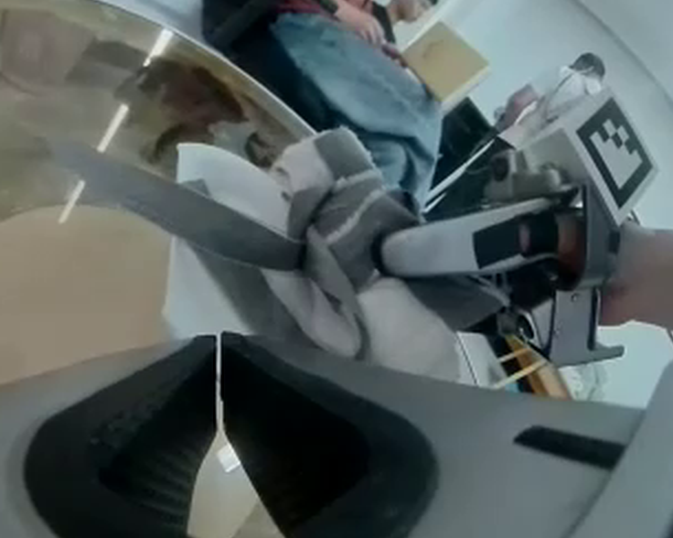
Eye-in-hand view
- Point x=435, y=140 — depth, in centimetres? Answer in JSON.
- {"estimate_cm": 92.3}
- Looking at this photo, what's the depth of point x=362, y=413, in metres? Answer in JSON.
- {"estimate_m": 0.073}
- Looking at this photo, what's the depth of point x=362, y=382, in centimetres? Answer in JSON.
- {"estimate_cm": 8.3}
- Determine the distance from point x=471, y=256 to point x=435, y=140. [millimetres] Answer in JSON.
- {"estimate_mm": 840}
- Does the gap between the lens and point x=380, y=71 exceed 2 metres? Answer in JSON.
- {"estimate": false}
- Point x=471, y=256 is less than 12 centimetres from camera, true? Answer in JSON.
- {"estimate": false}
